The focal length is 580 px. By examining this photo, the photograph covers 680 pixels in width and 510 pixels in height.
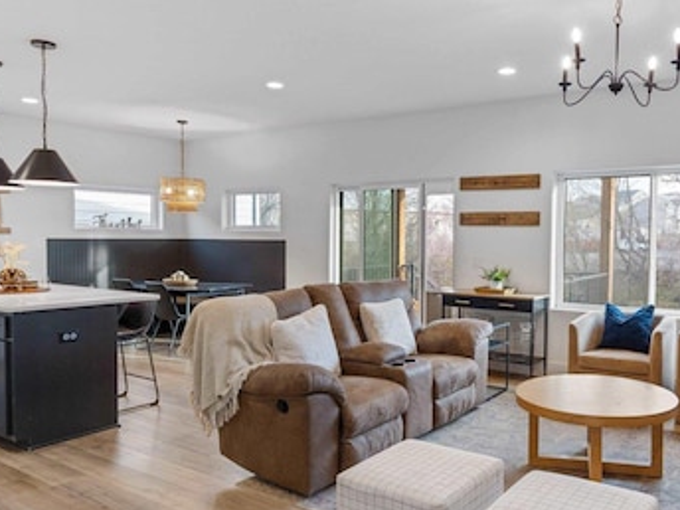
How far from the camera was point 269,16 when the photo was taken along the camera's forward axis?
3.70 metres

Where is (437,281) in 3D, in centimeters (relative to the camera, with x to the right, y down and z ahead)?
(112, 29, 650)

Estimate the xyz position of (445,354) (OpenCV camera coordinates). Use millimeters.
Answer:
(859, 788, 4632)

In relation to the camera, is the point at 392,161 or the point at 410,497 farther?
the point at 392,161

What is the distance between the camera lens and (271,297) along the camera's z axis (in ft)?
13.0

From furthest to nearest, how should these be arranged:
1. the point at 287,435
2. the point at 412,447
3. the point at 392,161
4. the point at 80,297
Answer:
the point at 392,161, the point at 80,297, the point at 287,435, the point at 412,447

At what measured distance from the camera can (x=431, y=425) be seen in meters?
4.13

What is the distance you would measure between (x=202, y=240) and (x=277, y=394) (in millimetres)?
5898

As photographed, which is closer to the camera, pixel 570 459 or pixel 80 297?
pixel 570 459

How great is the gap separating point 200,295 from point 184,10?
4.04 metres

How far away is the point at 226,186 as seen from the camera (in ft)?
28.4

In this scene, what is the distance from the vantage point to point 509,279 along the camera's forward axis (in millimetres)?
5770

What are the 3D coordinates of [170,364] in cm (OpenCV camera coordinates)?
(-171, 113, 670)

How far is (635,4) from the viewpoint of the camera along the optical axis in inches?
120

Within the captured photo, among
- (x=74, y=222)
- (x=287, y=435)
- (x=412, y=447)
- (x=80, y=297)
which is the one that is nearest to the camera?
(x=412, y=447)

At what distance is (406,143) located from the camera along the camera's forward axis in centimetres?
656

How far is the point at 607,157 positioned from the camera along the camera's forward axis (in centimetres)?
503

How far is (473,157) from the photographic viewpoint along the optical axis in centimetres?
599

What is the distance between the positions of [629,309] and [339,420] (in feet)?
10.5

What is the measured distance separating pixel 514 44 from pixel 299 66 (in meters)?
1.80

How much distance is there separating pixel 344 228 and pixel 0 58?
3.84 metres

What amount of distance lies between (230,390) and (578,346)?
2.67m
